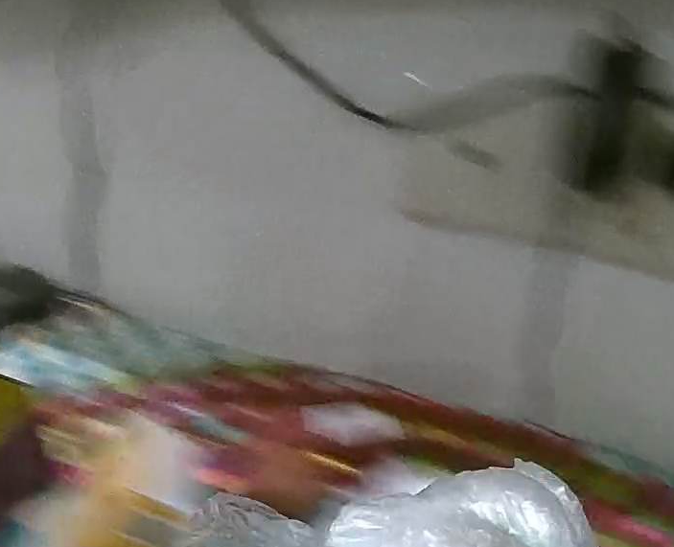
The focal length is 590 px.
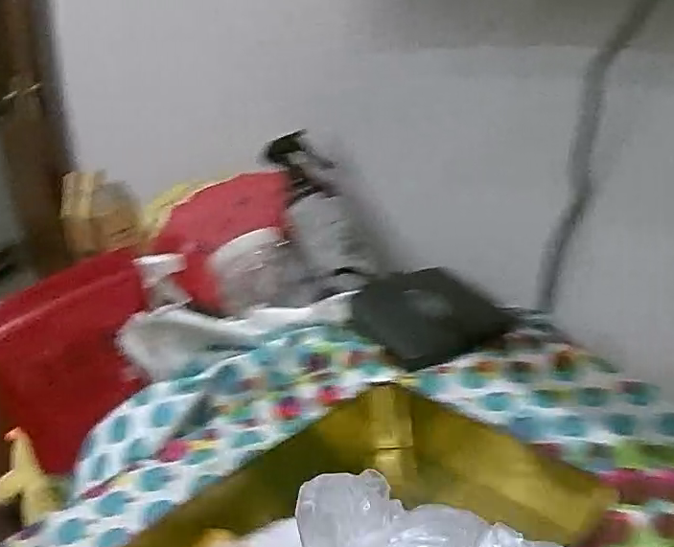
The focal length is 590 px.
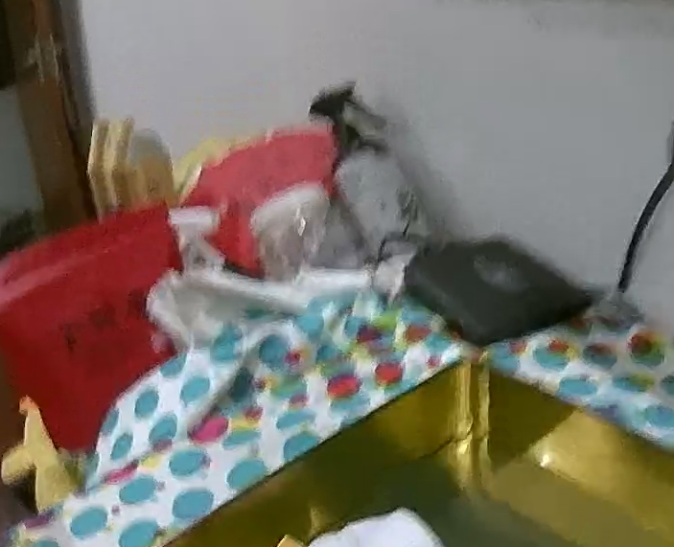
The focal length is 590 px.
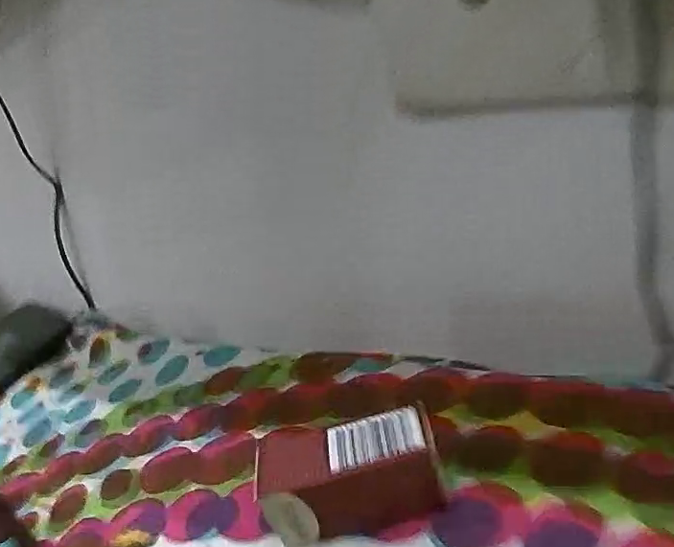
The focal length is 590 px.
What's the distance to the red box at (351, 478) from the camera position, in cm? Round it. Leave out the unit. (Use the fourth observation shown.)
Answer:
18
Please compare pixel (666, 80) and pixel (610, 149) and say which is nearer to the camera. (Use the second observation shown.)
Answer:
pixel (666, 80)
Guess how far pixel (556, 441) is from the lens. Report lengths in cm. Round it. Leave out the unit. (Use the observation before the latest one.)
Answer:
26
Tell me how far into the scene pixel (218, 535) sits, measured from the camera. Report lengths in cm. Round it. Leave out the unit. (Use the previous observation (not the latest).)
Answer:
21
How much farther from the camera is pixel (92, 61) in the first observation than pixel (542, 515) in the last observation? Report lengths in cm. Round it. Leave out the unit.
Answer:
26
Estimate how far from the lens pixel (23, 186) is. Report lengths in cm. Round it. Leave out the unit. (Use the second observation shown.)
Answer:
221
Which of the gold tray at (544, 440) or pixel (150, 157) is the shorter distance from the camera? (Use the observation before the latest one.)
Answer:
gold tray at (544, 440)
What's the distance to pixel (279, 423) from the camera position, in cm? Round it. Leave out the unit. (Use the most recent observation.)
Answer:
27
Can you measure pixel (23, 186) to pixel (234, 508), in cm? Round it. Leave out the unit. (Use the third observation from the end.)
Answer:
236
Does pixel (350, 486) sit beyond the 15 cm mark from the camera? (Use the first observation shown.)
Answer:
yes
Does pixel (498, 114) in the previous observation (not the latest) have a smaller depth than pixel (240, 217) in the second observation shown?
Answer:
yes
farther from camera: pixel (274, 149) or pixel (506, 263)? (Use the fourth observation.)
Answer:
pixel (274, 149)
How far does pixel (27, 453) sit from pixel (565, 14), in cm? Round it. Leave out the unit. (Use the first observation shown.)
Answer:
36
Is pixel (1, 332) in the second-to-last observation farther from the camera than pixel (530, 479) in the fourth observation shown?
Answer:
yes
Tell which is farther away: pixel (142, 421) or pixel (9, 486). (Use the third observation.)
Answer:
pixel (9, 486)
